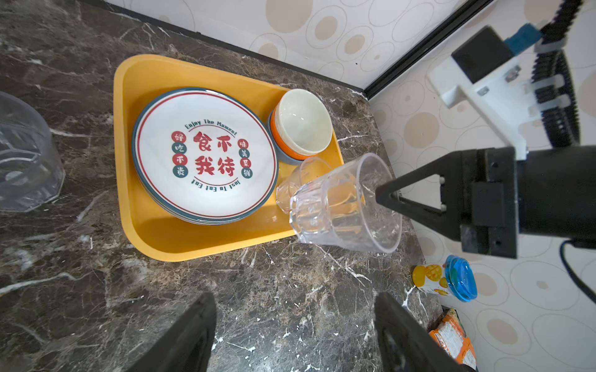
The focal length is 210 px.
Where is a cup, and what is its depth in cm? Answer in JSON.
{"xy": [336, 213], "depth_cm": 17.9}
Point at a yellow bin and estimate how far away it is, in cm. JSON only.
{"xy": [170, 239], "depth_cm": 27.5}
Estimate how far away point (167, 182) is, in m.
0.269
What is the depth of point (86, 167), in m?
0.254
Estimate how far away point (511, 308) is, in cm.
53.5
